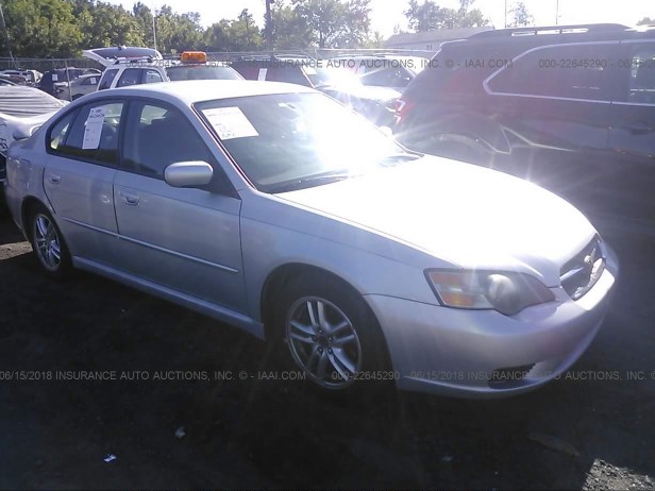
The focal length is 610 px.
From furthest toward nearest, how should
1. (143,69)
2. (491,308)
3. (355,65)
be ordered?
(355,65), (143,69), (491,308)

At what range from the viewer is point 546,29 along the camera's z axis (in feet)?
18.8

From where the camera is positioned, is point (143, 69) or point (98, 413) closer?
point (98, 413)

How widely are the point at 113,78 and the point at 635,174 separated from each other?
10.7m

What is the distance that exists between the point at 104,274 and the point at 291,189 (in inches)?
75.3

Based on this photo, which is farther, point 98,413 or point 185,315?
point 185,315

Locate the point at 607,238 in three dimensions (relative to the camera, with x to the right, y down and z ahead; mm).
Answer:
(2628, -64, 5694)

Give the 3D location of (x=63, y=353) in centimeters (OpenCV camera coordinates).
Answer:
(-172, 70, 392)

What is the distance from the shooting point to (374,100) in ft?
42.1

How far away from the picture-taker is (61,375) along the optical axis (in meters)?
3.66

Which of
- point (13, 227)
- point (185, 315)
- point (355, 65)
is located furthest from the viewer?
point (355, 65)

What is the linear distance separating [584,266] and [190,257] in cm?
228

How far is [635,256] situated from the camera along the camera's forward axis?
17.4ft

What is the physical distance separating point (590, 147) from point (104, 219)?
4078mm

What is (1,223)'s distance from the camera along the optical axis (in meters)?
7.27

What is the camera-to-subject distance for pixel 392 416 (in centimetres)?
314

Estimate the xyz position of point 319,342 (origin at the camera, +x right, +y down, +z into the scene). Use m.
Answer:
(-0.04, 0.52, 3.25)

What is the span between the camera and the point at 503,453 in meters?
2.84

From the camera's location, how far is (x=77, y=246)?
4.76m

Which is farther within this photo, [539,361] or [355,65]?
[355,65]

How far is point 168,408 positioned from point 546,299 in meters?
2.05

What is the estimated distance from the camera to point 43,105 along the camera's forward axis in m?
8.49

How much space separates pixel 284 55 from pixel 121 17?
4892 cm
